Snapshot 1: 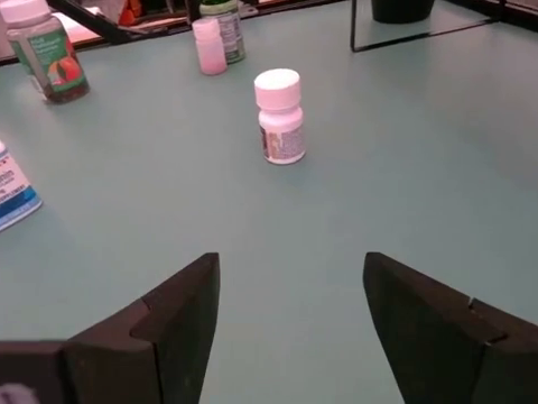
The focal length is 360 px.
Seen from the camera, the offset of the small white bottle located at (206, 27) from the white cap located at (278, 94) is 7.6 cm to the left, 13.2 cm up and 17.2 cm forward.
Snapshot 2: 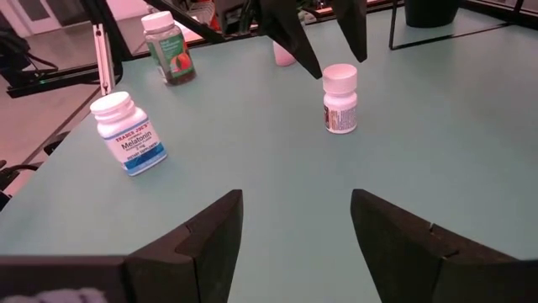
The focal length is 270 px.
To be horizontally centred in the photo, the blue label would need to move right.
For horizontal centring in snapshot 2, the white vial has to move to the right.
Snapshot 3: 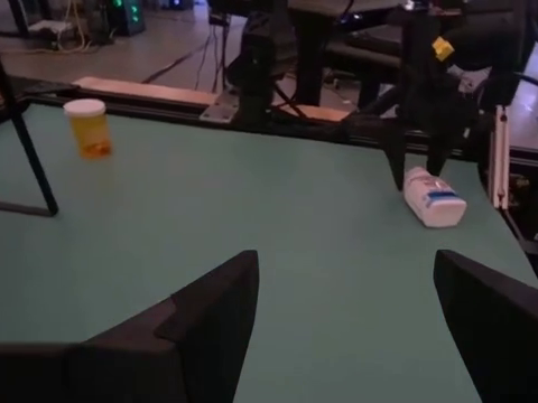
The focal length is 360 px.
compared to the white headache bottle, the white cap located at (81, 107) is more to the left in this shot.
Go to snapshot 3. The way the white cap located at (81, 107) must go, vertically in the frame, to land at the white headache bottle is down.
